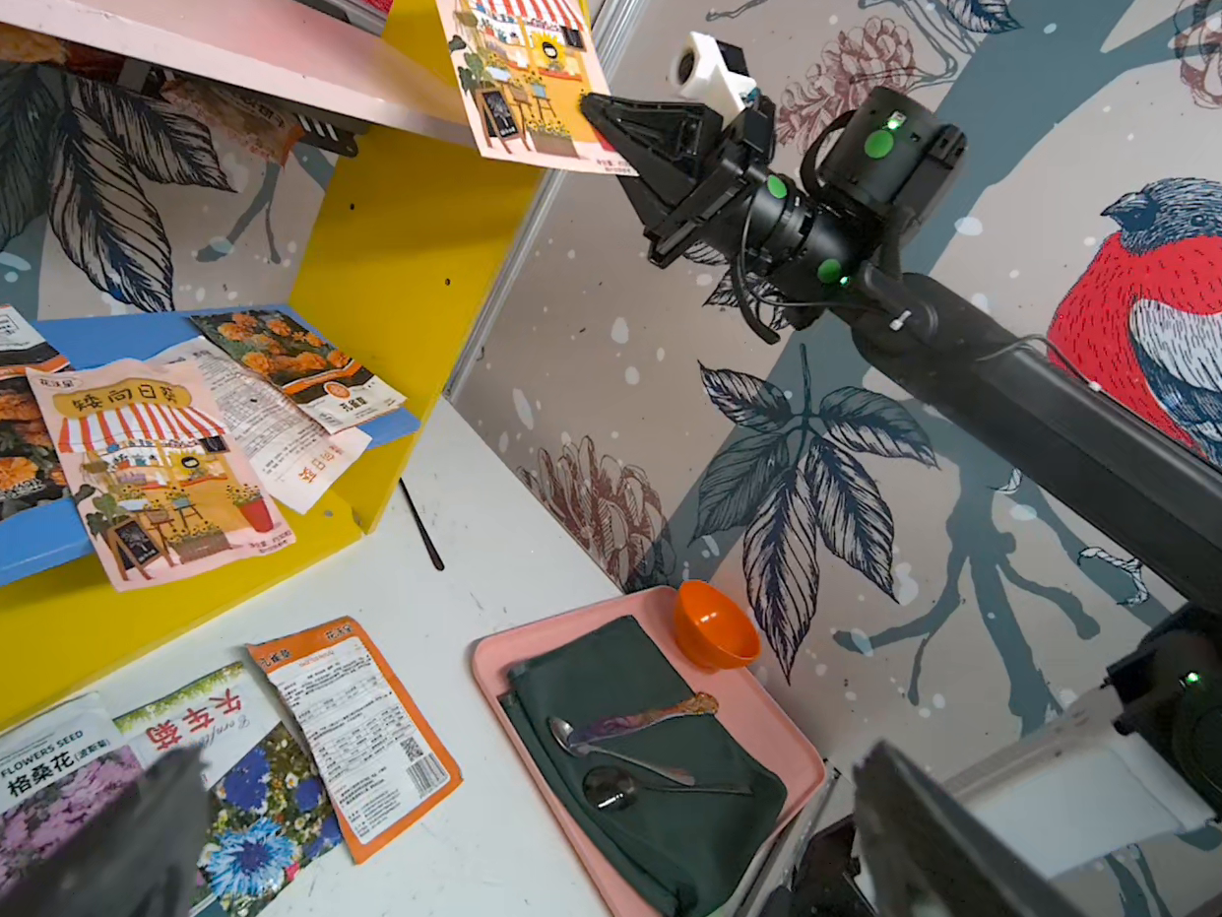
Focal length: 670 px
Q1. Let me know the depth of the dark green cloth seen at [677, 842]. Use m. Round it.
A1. 0.57 m.

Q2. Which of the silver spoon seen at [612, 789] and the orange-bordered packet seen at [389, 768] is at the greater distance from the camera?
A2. The silver spoon.

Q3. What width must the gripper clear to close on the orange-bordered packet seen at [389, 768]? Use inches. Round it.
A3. 3 in.

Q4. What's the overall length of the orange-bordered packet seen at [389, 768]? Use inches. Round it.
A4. 7 in.

